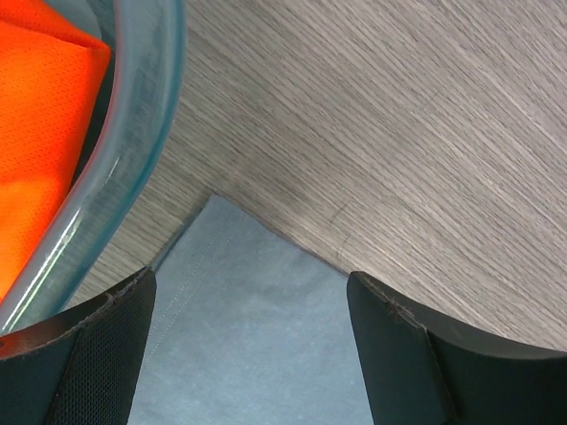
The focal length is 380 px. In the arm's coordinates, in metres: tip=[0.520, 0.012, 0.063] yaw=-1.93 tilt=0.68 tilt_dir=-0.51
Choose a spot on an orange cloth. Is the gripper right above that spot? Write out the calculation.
Orange cloth: pixel (31, 71)
Going straight down, the gripper lands at: (245, 249)
Offset right in the image ≈ -0.073 m
Offset up in the image ≈ 0.074 m
Image right, in the arm's axes = (cos(yaw), sin(yaw)) = (cos(-1.93), sin(-1.93)) = (-0.352, -0.936)
Image up, in the arm's axes = (-sin(yaw), cos(yaw)) = (0.936, -0.352)
Move = offset right × image right + offset up × image up = -0.073 × (-0.352, -0.936) + 0.074 × (0.936, -0.352) = (0.095, 0.042) m
New position = tip + move = (0.520, 0.012) + (0.095, 0.042) = (0.615, 0.054) m
Length of the move = √(0.095² + 0.042²) = 0.104 m
Lined up (within 0.02 m)? 0.104 ≥ 0.02, so no
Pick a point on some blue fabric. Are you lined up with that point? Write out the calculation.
Blue fabric: pixel (250, 377)
Going straight down, the gripper lands at: (245, 249)
Offset right in the image ≈ 0.002 m
Offset up in the image ≈ -0.075 m
Image right, in the arm's axes = (cos(yaw), sin(yaw)) = (cos(-1.93), sin(-1.93)) = (-0.352, -0.936)
Image up, in the arm's axes = (-sin(yaw), cos(yaw)) = (0.936, -0.352)
Move = offset right × image right + offset up × image up = 0.002 × (-0.352, -0.936) + (-0.075) × (0.936, -0.352) = (-0.071, 0.025) m
New position = tip + move = (0.520, 0.012) + (-0.071, 0.025) = (0.449, 0.037) m
Length of the move = √((-0.071)² + 0.025²) = 0.075 m
Lined up (within 0.02 m)? 0.075 ≥ 0.02, so no
